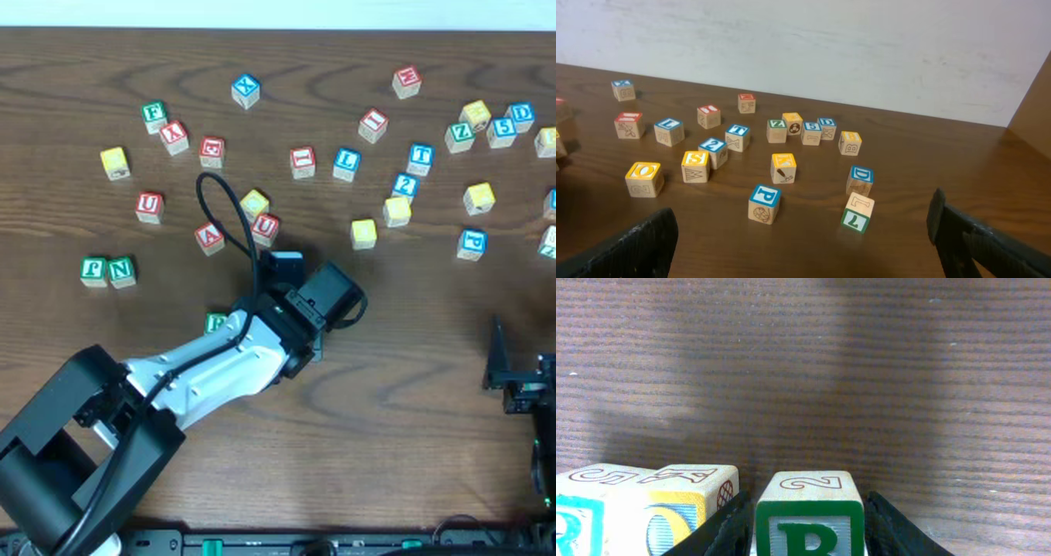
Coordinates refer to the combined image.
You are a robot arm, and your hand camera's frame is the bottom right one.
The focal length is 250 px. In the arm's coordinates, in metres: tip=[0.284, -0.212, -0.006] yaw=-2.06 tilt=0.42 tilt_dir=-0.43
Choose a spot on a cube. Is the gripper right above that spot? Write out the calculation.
Cube: at (575, 525)
Where the gripper would land: (802, 505)
Gap right in the picture ≈ -0.066 m
Gap up in the picture ≈ 0.002 m
Picture right, in the arm's axes = (cos(yaw), sin(yaw)) = (cos(-2.06), sin(-2.06)) = (-0.470, -0.883)
Picture up, in the arm's axes = (-sin(yaw), cos(yaw)) = (0.883, -0.470)
Move = gap right × picture right + gap up × picture up = -0.066 × (-0.470, -0.883) + 0.002 × (0.883, -0.470) = (0.033, 0.057) m
New position = tip + move = (0.284, -0.212) + (0.033, 0.057) = (0.317, -0.155) m
Length of the move = √(0.033² + 0.057²) = 0.066 m
Lined up (within 0.02 m)? 0.066 ≥ 0.02, so no
